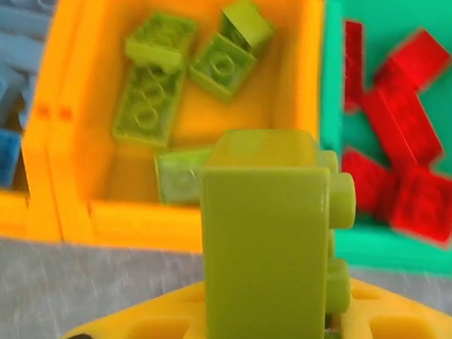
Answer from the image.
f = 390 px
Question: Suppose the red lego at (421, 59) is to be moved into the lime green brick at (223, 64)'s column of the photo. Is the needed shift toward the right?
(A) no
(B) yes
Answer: (A)

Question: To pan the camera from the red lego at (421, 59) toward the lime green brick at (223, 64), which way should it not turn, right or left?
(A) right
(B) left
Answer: (A)

